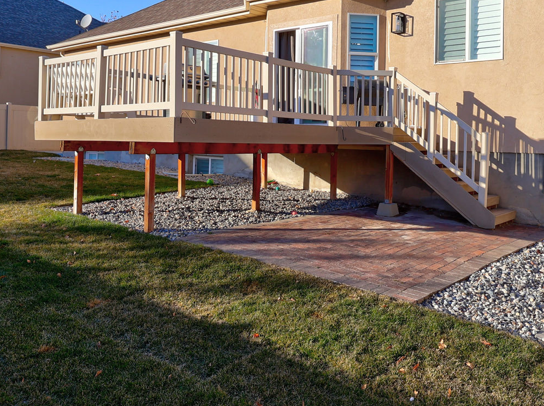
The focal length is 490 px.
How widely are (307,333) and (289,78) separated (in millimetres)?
4705

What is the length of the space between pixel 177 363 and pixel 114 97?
14.8 ft

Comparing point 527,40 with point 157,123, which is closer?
point 157,123

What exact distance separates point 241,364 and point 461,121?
596cm

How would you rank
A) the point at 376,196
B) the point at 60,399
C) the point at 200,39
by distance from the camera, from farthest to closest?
the point at 200,39 → the point at 376,196 → the point at 60,399

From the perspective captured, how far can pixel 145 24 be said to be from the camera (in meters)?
13.2

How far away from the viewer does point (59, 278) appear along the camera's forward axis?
5.38 m

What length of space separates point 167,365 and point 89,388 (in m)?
0.49

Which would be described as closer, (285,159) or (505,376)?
(505,376)

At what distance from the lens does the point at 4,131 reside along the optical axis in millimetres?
17983

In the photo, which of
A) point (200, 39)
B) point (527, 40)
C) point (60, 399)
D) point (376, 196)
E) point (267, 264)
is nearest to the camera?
point (60, 399)

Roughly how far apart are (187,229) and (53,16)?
20497 mm

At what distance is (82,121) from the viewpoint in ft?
23.7

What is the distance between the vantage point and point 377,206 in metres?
9.33

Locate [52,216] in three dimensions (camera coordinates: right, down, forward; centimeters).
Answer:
(-337, 15, 800)

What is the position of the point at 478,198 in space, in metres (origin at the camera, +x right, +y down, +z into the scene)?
(3.23, -0.09, 7.43)

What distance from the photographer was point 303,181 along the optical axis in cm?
1101

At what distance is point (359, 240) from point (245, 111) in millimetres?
2359

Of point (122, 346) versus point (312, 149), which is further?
point (312, 149)

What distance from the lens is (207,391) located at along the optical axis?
3.18m

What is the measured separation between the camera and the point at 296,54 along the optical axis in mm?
9813

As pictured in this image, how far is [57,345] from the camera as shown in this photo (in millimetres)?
3876

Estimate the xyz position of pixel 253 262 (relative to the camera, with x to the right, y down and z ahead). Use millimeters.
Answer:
(-186, 635, 5641)
